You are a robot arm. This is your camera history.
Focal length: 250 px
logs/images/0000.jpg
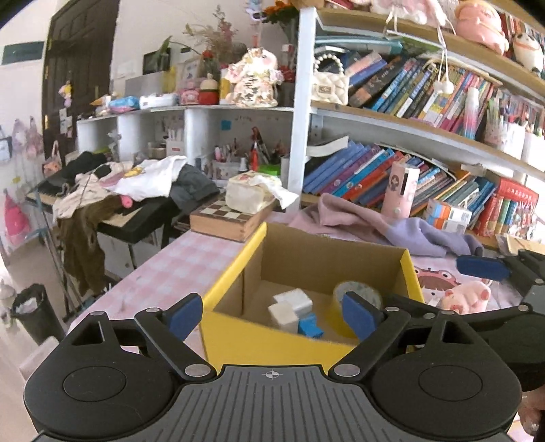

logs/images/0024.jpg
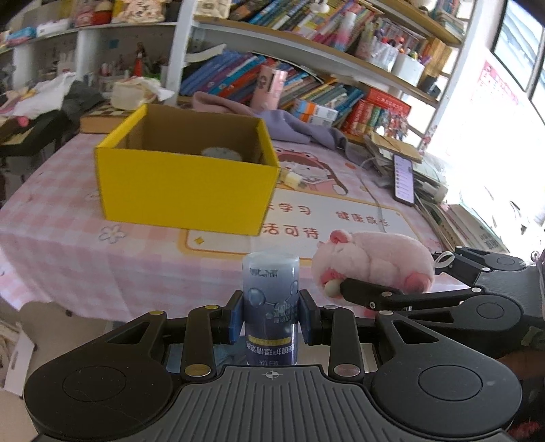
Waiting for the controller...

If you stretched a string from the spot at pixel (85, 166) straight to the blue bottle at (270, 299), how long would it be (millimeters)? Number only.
483

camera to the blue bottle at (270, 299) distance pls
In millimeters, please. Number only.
120

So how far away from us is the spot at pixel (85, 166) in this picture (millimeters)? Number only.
385

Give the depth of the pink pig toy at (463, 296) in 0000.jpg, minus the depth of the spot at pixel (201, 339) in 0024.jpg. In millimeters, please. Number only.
274

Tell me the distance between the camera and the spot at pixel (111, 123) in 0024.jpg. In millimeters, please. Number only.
484

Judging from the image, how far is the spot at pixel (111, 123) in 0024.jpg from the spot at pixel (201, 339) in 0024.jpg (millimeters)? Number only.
633

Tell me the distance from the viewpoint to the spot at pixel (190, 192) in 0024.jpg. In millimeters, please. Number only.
305

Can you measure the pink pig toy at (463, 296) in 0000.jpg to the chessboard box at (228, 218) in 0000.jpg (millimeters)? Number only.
512

